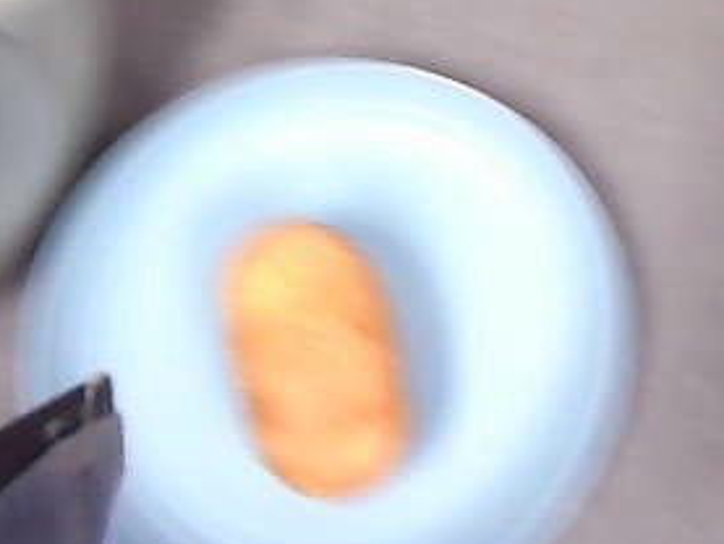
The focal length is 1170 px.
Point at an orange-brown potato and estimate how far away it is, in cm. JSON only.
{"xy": [309, 328], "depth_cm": 36.0}
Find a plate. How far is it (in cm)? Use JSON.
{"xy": [479, 221], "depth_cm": 42.5}
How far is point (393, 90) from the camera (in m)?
0.431
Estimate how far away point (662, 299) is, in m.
0.420
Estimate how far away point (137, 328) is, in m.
0.413
